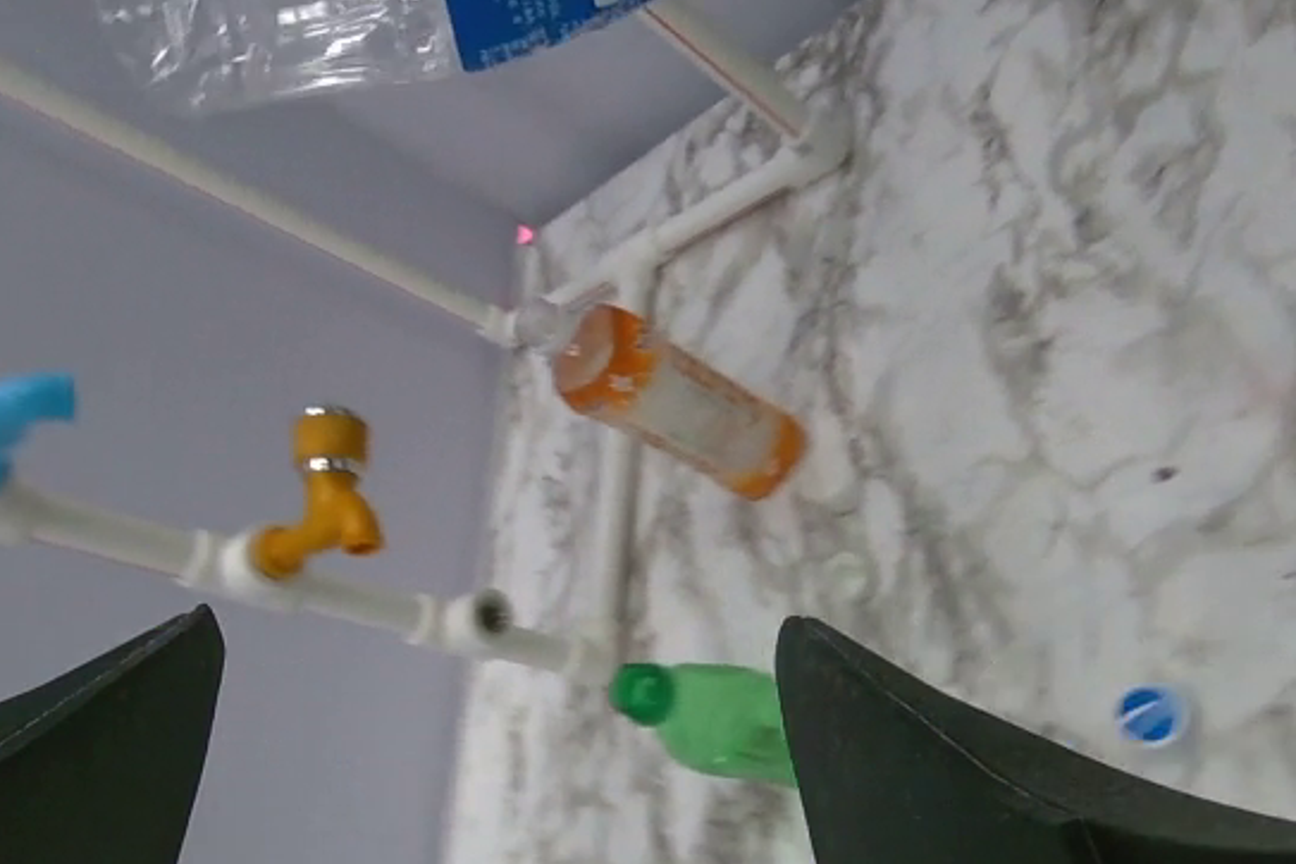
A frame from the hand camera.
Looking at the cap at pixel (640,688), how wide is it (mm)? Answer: Close to 32 mm.
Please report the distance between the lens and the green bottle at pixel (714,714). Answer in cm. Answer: It's 47.1 cm away.
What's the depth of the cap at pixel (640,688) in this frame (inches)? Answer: Looks like 18.1 in.
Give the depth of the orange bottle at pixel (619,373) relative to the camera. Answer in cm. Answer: Around 53.2 cm.
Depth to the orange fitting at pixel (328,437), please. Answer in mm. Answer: The orange fitting at pixel (328,437) sits about 466 mm away.
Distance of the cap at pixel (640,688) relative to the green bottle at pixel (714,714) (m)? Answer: approx 0.043 m
